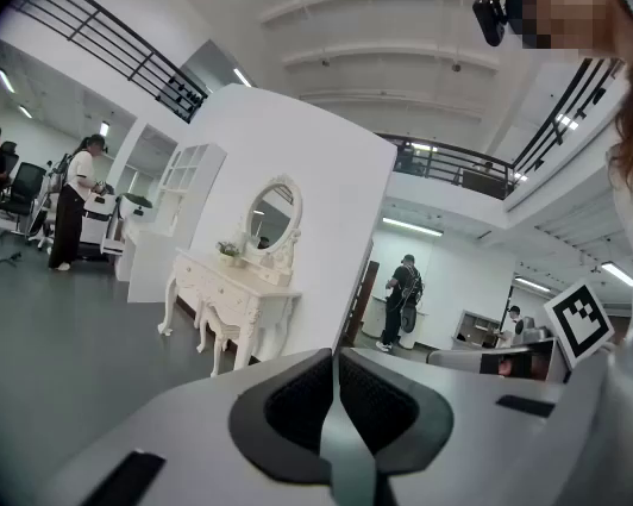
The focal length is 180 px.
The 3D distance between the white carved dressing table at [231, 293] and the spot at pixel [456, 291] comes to 3.9 m.
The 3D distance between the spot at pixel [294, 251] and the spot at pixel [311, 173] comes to 0.7 m.
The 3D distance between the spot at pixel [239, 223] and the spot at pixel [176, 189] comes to 1.2 m.
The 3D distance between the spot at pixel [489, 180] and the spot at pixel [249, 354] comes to 3.9 m.
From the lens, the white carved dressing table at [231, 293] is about 0.9 m away.
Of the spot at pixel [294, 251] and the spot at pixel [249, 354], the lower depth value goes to the spot at pixel [249, 354].
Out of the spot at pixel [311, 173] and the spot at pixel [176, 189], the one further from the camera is the spot at pixel [176, 189].
